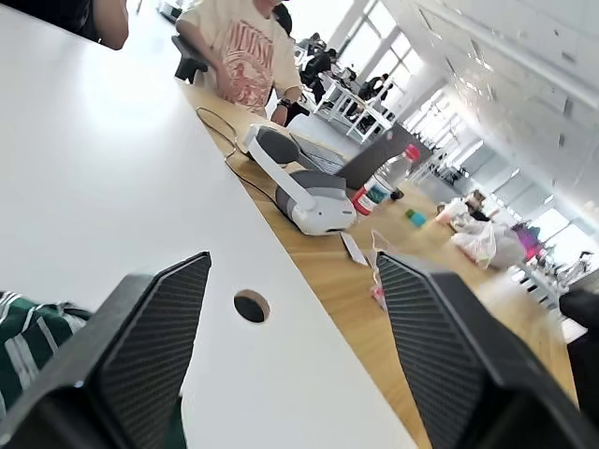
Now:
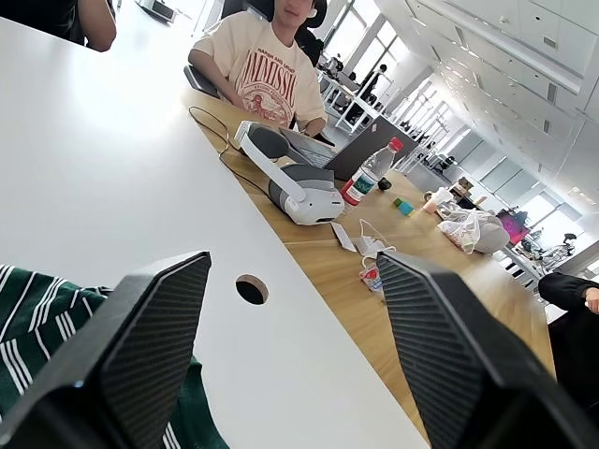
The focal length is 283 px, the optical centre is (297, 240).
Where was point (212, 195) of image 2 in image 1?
[215, 199]
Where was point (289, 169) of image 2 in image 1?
[298, 176]
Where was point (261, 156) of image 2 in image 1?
[269, 161]
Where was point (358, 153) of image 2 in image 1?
[371, 161]
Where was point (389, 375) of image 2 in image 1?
[402, 406]
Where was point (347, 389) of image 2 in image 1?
[355, 424]
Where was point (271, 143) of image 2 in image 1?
[281, 148]
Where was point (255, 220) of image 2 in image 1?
[260, 228]
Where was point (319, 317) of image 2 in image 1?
[325, 338]
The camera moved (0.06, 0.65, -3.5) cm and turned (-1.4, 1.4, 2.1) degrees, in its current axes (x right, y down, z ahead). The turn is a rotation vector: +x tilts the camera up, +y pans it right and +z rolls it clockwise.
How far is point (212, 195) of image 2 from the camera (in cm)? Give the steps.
Match in image 1: (215, 199)
Lens distortion: small
Corrected for the turn = (215, 199) rotated by (1.4, -1.4, -2.1) degrees = (206, 195)
Parallax in x = 206 - 212 = -6 px, too small to triangulate
Estimated depth ~ 47.1 cm
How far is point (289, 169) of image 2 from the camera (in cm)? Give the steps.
Match in image 1: (298, 176)
Lens distortion: small
Corrected for the turn = (298, 176) rotated by (1.4, -1.4, -2.1) degrees = (289, 169)
Parallax in x = 289 - 289 = 0 px, too small to triangulate
Estimated depth ~ 52.6 cm
